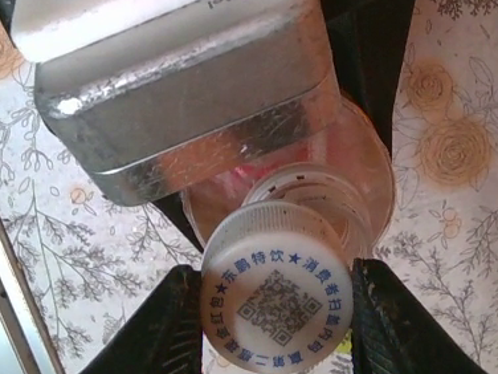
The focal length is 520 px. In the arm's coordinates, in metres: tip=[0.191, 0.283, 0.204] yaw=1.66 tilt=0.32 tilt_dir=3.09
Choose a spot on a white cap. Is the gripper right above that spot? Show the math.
White cap: at (276, 303)
Where the gripper would land: (275, 287)
Error right in the picture ≈ 0.000 m
Error up in the picture ≈ -0.001 m
Picture right, in the arm's axes = (cos(yaw), sin(yaw)) = (cos(1.66), sin(1.66)) = (-0.089, 0.996)
Picture up, in the arm's axes = (-sin(yaw), cos(yaw)) = (-0.996, -0.089)
Move = error right · picture right + error up · picture up = 0.000 · (-0.089, 0.996) + (-0.001) · (-0.996, -0.089) = (0.001, 0.000) m
Goal = tip + move = (0.191, 0.283) + (0.001, 0.000) = (0.192, 0.283) m
Distance to move = √(0.001² + 0.000²) = 0.001 m
Lined up (within 0.02 m)? 0.001 < 0.02, so yes
